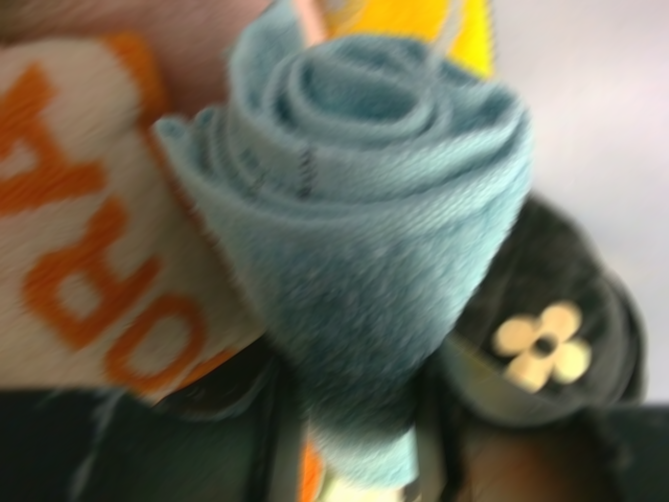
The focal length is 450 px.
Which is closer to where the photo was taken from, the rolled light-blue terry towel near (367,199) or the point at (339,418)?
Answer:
The rolled light-blue terry towel near (367,199).
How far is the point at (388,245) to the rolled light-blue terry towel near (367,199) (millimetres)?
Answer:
8 millimeters.
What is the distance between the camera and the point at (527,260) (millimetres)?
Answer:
530 millimeters.
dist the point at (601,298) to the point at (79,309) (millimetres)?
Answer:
549 millimeters.
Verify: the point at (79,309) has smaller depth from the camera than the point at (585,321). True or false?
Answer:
True.
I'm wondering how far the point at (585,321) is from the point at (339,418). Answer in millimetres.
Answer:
471 millimeters.
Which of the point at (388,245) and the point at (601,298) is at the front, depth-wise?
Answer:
The point at (388,245).
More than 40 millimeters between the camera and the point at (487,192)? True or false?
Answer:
True.
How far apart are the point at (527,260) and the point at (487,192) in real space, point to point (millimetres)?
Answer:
499 millimeters.
